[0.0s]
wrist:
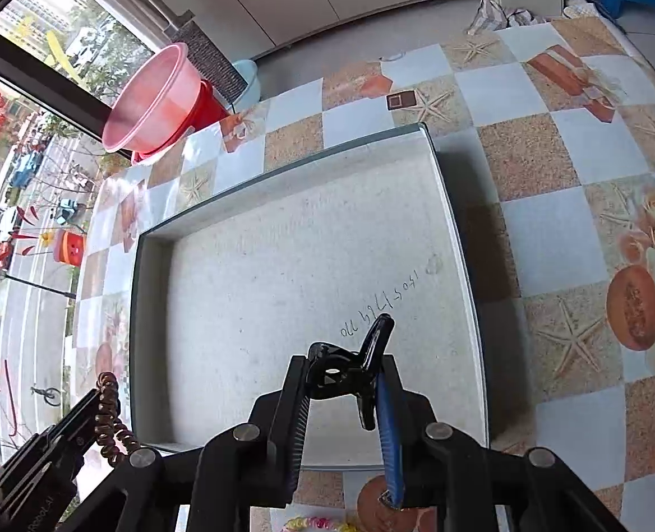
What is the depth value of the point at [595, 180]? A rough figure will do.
18 cm
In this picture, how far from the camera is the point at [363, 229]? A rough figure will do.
24 cm
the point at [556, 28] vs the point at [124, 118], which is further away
the point at [124, 118]
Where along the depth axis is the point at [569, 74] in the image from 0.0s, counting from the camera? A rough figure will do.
20 cm
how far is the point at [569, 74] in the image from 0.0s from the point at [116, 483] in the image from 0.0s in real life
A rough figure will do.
36 cm
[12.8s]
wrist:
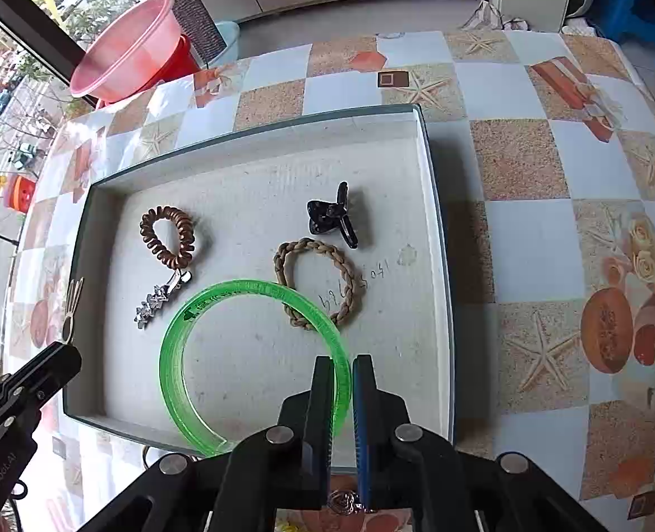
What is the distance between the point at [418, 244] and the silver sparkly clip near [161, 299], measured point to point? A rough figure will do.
18 cm
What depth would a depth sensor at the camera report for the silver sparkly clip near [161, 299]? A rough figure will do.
23 cm
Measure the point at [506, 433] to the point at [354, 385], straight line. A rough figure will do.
12 cm
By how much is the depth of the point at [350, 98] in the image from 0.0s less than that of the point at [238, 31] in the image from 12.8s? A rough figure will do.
75 cm
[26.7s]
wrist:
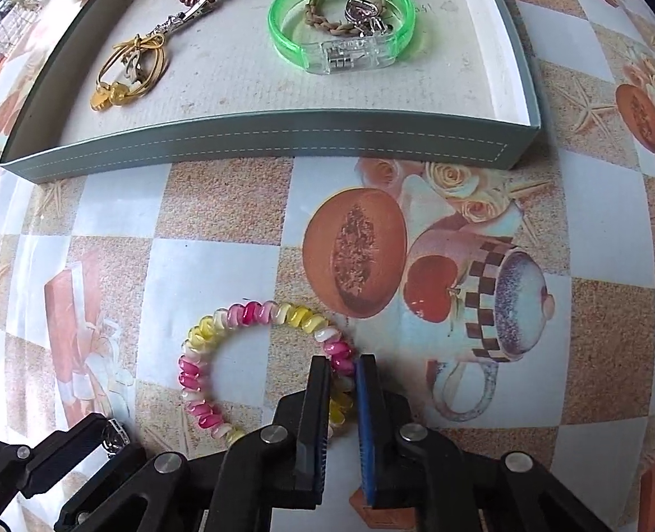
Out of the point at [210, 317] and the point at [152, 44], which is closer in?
the point at [210, 317]
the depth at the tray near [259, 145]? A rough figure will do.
14 cm
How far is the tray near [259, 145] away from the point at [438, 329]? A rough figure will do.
10 cm
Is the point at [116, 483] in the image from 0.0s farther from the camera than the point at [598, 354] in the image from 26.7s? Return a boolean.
false
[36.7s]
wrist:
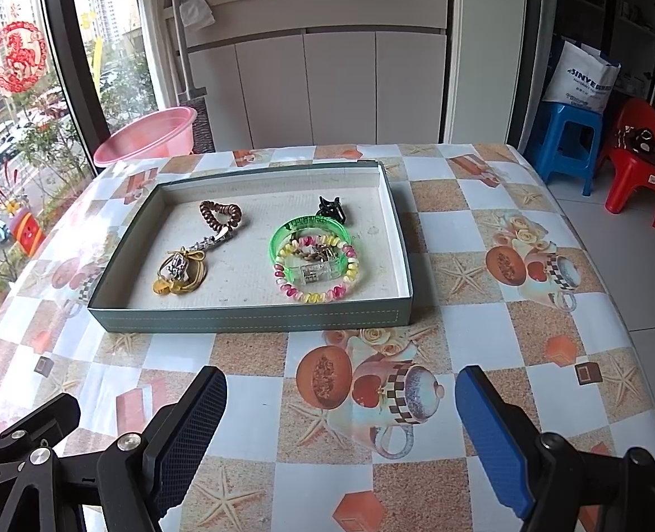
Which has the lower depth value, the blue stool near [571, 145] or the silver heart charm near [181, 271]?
the silver heart charm
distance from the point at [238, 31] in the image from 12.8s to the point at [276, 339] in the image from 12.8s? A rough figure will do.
128 cm
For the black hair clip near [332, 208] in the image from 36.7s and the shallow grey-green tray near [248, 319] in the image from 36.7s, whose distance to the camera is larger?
the black hair clip
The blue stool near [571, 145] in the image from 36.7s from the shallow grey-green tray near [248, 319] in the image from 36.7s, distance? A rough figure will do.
173 cm
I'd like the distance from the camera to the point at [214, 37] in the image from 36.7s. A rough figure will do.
113 cm
